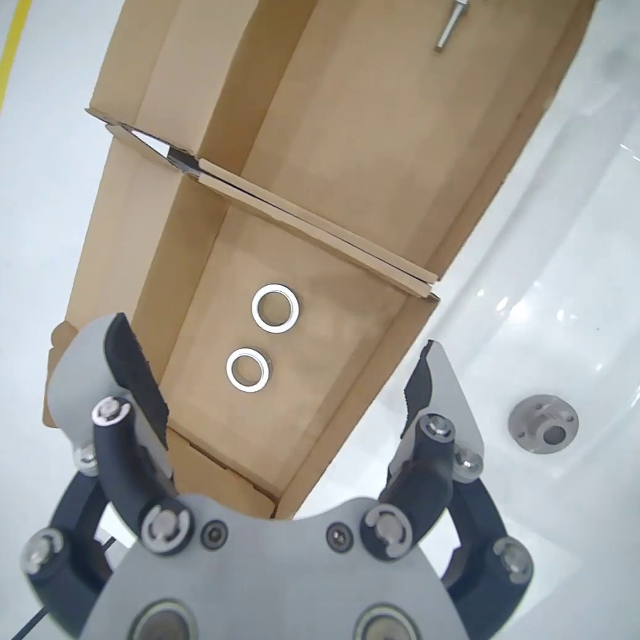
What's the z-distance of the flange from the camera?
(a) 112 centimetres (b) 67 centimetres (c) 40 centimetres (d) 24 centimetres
d

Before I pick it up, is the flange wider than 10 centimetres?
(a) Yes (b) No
b

